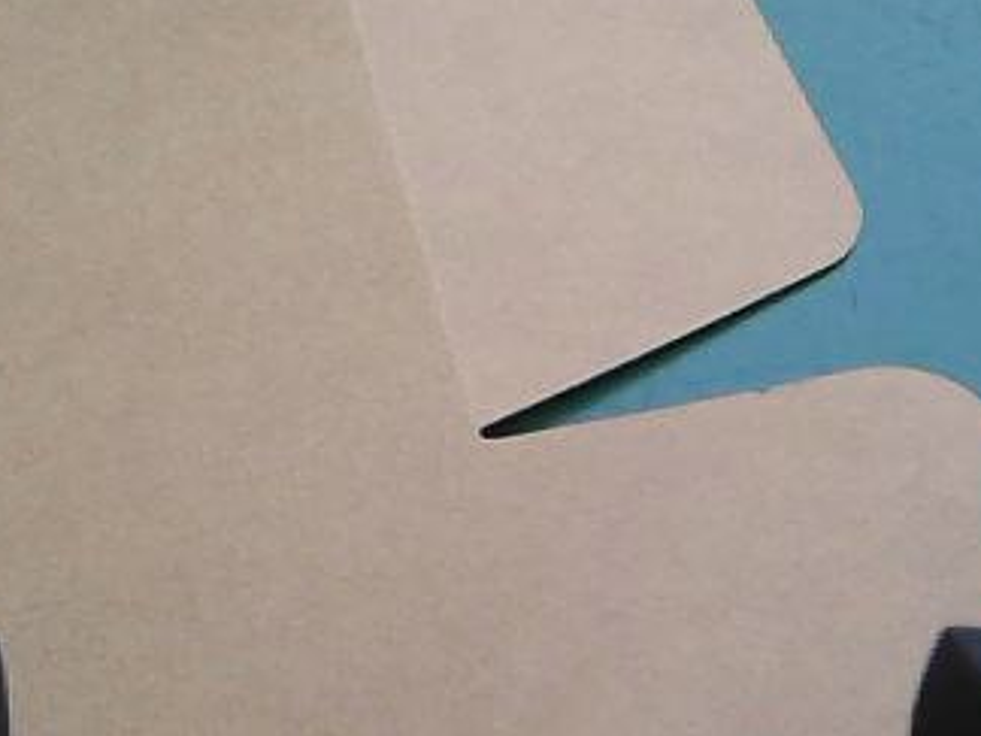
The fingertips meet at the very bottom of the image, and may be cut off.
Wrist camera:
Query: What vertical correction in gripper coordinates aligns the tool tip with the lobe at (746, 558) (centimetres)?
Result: 6.6 down
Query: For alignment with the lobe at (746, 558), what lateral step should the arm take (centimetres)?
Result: 5.5 to the right
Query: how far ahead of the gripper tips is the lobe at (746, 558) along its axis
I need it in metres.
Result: 0.145
